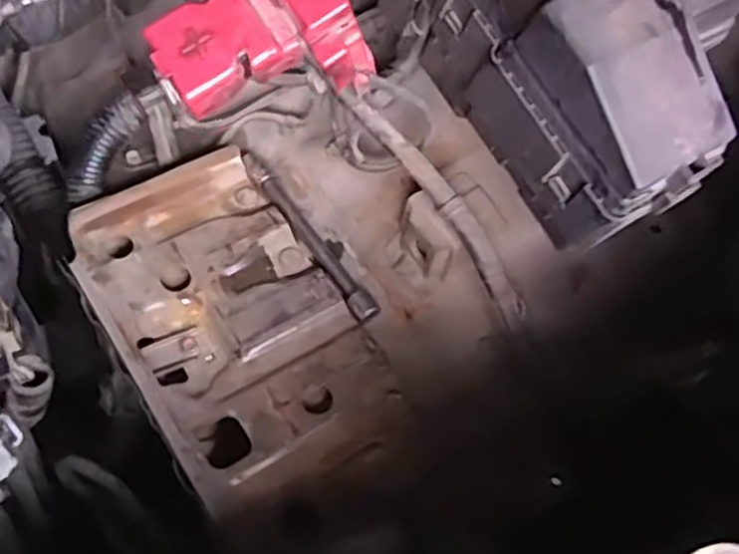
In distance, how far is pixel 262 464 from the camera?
463 mm

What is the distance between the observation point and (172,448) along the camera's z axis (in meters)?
0.45

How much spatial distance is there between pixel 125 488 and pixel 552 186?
32.8 centimetres

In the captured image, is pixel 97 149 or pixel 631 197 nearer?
pixel 631 197

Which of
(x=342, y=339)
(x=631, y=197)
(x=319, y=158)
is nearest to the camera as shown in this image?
(x=631, y=197)

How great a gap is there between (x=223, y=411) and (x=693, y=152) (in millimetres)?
312

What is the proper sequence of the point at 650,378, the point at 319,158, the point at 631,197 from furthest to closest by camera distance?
the point at 319,158, the point at 650,378, the point at 631,197

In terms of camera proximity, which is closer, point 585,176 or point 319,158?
point 585,176

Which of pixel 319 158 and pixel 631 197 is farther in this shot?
pixel 319 158

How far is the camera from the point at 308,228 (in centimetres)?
55.7

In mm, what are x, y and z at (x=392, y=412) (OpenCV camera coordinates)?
(16, 90, 497)

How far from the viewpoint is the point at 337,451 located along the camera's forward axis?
47.0 cm

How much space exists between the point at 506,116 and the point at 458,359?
0.18 m

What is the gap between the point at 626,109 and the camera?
1.167ft

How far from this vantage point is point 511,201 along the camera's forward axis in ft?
1.68

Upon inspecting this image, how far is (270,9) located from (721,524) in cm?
39.7

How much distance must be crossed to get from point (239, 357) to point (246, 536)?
11.4cm

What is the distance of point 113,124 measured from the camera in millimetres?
539

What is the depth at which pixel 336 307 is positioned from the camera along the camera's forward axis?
20.72 inches

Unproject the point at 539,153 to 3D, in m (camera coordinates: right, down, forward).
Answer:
(0.090, -0.065, 0.394)

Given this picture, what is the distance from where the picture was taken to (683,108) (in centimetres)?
36.8

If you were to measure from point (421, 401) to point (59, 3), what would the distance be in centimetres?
40.9

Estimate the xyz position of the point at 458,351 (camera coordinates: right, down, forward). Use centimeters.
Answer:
(6.1, 5.1, 51.0)
